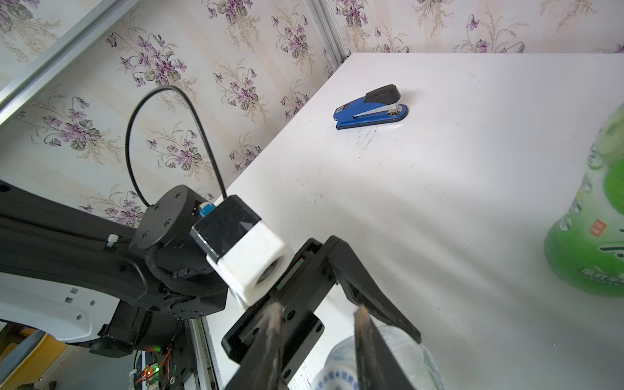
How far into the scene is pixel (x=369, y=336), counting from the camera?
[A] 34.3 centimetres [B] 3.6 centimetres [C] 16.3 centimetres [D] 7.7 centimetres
[D]
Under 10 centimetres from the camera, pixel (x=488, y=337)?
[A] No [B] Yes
[A]
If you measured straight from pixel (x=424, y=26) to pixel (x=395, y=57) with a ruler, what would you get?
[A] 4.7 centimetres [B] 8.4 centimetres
[B]
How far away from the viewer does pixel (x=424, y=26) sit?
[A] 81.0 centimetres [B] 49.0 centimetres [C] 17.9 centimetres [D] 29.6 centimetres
[B]
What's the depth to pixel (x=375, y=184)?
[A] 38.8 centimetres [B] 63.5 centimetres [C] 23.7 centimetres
[A]
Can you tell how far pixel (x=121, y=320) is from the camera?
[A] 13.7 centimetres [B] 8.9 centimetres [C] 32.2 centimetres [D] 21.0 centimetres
[C]
